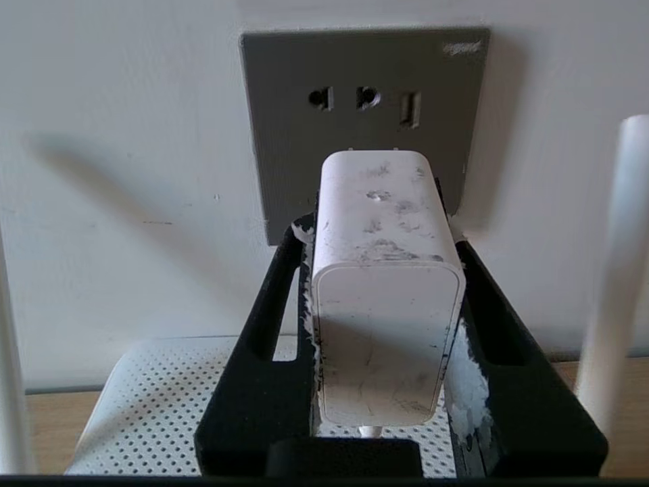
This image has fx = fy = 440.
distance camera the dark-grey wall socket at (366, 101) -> 16.2 centimeters.
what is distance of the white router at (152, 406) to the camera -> 21.1 centimeters.
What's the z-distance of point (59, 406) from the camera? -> 25.5 centimeters.
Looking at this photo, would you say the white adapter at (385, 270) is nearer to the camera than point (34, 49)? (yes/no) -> Yes.
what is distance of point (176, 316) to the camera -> 23.8 centimeters.
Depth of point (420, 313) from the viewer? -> 9.0 centimeters.
